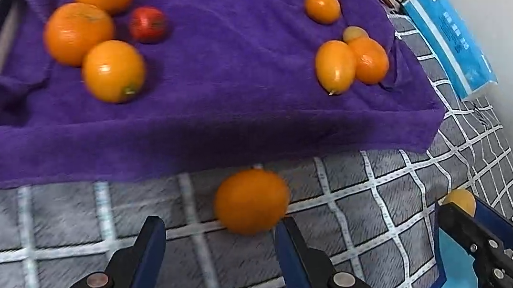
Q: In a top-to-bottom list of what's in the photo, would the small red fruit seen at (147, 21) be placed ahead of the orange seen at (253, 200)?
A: Yes.
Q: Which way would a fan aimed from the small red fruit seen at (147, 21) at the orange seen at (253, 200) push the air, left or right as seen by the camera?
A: Right.
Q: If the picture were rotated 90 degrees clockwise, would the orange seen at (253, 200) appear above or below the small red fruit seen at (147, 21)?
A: Below.
